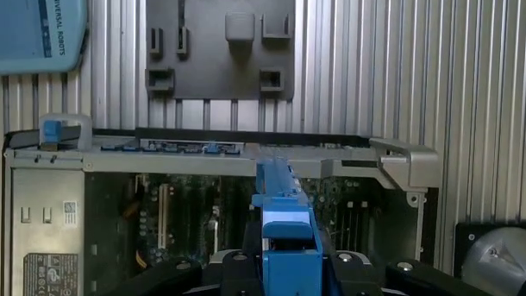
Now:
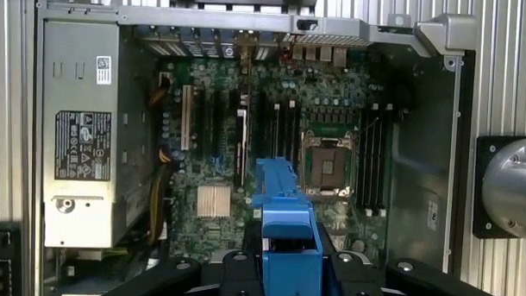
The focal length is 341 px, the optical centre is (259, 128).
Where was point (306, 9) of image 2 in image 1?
[283, 102]
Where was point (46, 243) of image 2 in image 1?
out of view
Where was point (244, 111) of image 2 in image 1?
[215, 223]
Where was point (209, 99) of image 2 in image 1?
[186, 196]
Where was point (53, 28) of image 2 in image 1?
[21, 176]
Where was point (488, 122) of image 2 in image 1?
[468, 208]
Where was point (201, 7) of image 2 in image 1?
[179, 102]
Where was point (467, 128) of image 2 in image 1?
[430, 263]
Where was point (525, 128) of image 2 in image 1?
[505, 215]
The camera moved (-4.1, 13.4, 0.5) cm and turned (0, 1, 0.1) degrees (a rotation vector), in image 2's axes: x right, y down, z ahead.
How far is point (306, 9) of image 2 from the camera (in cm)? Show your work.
Match in image 1: (283, 102)
Lens distortion: small
With the camera's turn undone = (283, 102) rotated by (0, -1, -0.1) degrees = (277, 102)
Disparity in y = 102 − 9 = 93 px
Pixels from centre = 102 − 128 = -26 px
Depth = (focal length × move down − pixels from centre × move ahead) ÷ disparity = (341 × 13.4 − (-26) × 0.5) ÷ 93 = (4569.4 − (-13)) ÷ 93 = 4582.4 ÷ 93 = 49.3 cm
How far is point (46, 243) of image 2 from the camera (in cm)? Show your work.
Match in image 1: out of view, so can't triangulate
Depth by eye ≈ 31.5 cm
